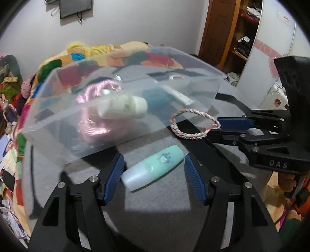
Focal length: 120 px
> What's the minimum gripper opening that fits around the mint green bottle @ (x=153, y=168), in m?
My estimate is 0.025 m.
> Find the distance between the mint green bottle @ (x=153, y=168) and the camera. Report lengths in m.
About 0.113 m from the camera.
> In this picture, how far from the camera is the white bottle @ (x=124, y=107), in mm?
The white bottle @ (x=124, y=107) sits about 105 mm away.
